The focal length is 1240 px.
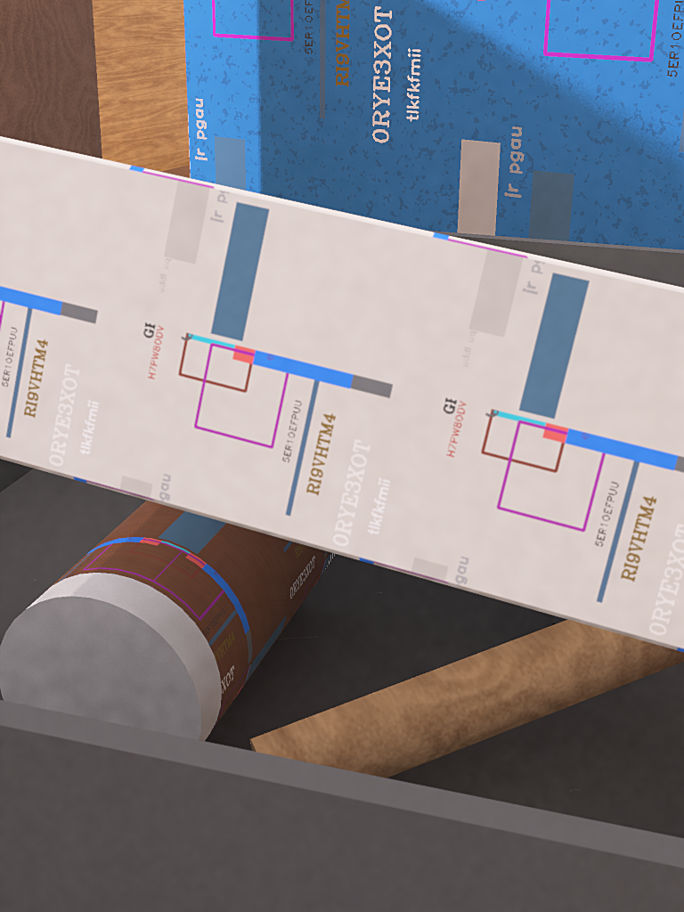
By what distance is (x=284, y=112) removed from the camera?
0.895m

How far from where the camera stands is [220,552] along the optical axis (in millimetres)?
392

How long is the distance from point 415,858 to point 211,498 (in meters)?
0.070

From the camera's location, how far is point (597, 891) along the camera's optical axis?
184mm

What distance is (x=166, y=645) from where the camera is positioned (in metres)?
0.349

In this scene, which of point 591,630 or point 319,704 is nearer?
point 591,630

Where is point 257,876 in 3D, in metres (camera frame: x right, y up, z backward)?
(-0.014, -0.069, -0.203)

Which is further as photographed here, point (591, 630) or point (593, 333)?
point (591, 630)

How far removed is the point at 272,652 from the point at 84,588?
0.363ft

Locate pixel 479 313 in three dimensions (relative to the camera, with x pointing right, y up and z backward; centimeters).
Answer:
(2.3, 2.3, -20.3)

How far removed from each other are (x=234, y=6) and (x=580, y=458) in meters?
0.768

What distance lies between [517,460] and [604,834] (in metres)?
0.060

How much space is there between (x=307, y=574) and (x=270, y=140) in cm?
54.7

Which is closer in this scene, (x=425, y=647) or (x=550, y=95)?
(x=425, y=647)

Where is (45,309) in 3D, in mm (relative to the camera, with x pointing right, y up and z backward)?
(-53, 26, -222)

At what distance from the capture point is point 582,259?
544mm

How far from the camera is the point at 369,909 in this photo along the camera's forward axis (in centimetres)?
19.8

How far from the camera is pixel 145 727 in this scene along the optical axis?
0.363m

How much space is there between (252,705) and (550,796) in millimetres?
105

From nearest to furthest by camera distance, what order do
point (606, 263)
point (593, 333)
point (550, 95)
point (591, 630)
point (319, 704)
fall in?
point (593, 333) < point (591, 630) < point (319, 704) < point (606, 263) < point (550, 95)

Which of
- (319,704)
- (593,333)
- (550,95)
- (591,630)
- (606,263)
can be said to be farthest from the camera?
(550,95)

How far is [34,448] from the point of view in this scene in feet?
0.743

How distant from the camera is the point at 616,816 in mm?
368
